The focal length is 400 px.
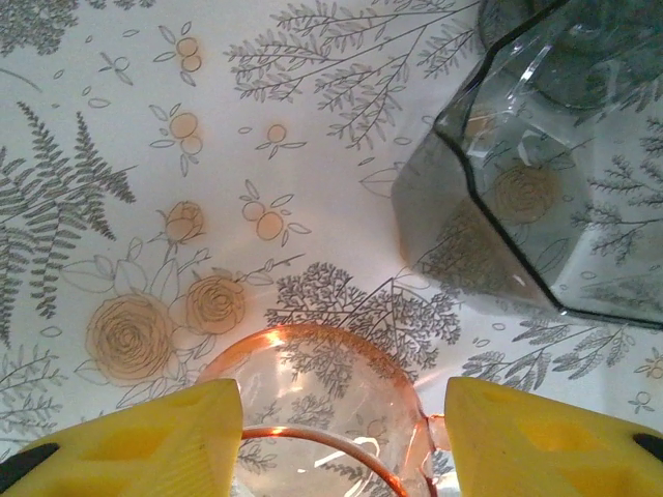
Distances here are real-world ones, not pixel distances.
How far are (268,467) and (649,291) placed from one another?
0.188 m

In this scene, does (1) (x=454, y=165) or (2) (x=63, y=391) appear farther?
(2) (x=63, y=391)

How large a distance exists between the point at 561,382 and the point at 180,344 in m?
0.171

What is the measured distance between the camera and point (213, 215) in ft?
0.599

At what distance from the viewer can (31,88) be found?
0.186 m

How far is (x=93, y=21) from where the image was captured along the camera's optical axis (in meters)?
0.187

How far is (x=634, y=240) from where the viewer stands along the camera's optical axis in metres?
0.181

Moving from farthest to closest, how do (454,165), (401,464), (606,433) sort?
(401,464), (454,165), (606,433)

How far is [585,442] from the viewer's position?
6.5cm

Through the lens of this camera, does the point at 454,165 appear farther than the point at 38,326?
No

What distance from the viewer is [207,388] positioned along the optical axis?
0.275 ft

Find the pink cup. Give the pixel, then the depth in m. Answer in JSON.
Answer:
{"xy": [311, 362], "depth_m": 0.179}

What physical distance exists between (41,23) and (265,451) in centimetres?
22.3

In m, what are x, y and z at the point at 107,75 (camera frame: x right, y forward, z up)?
(-0.106, 0.186, 0.081)

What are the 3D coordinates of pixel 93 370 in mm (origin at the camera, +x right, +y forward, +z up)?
(-109, 180, -54)

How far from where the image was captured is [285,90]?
18.5 centimetres

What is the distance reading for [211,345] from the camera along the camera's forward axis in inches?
7.09

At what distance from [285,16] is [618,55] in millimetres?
152
